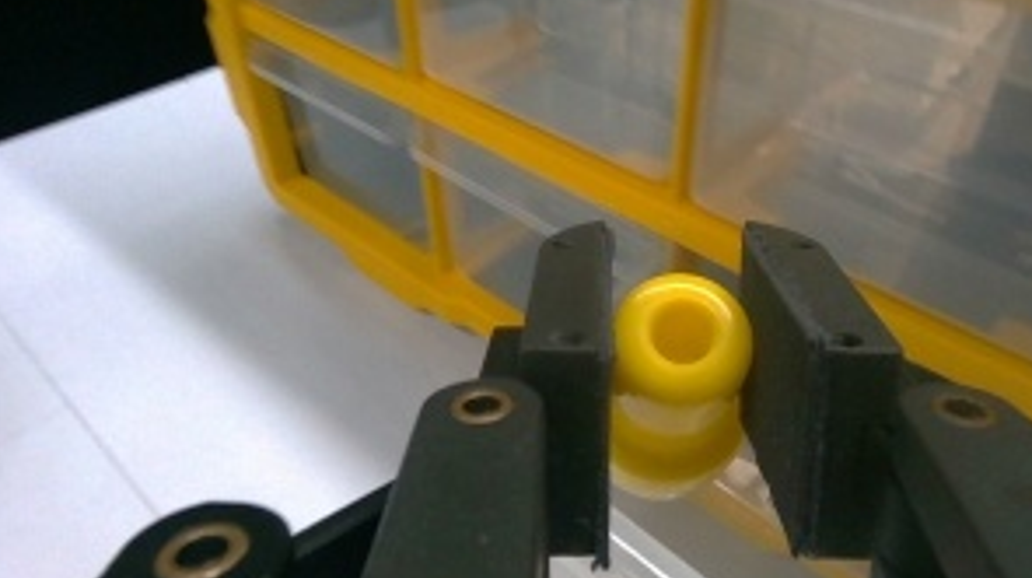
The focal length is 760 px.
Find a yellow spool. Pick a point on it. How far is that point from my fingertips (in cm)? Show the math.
Where the fingertips would meet: at (667, 295), depth: about 11.2 cm
Yellow spool: at (683, 334), depth: about 9.5 cm
Forward = object depth - fingertip depth = 9.5 - 11.2 = -1.7 cm
Right of the fingertips: about 0.1 cm
Down from the fingertips: about 0.4 cm
Distance = sqrt(forward^2 + right^2 + down^2) = sqrt((-1.7)^2 + 0.1^2 + 0.4^2) = 1.7 cm
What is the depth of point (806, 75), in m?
0.184
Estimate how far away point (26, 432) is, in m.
0.303
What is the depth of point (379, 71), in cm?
29.3
